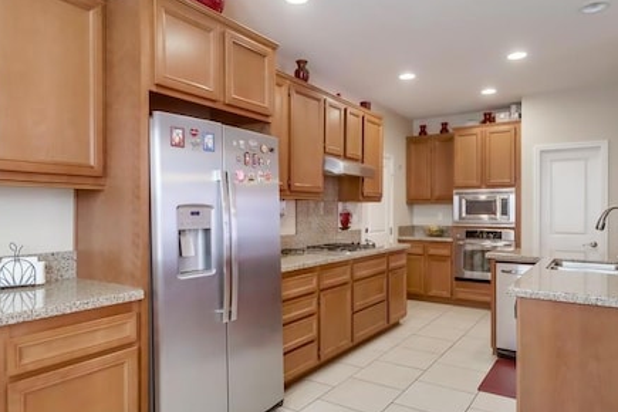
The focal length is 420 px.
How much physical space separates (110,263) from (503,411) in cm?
251

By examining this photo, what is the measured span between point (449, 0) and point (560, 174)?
314cm

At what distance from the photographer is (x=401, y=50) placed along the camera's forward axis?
3.67 metres

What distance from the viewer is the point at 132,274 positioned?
6.70ft

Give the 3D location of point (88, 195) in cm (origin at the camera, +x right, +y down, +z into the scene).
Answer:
(-117, -5, 231)

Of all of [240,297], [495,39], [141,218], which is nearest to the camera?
[141,218]

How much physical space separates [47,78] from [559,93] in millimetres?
5098

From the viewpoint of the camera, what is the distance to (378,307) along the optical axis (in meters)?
4.09

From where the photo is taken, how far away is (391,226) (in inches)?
228

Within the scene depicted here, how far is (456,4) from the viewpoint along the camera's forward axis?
2.83 metres

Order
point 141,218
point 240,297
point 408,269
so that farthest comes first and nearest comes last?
point 408,269, point 240,297, point 141,218

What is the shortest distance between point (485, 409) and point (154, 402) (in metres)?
2.01

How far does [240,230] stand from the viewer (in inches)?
93.8

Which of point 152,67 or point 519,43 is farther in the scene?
point 519,43

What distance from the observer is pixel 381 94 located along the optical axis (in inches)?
201

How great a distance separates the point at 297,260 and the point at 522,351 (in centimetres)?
166

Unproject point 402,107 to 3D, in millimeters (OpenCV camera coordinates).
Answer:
(1289, -1342, 5706)

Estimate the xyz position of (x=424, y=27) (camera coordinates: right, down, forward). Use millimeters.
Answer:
(884, -1358, 3205)

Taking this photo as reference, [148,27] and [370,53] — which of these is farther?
[370,53]

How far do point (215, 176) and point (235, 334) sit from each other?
34.6 inches

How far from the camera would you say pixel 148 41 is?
207 centimetres

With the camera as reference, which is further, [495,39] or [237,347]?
[495,39]

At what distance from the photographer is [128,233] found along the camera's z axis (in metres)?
2.06
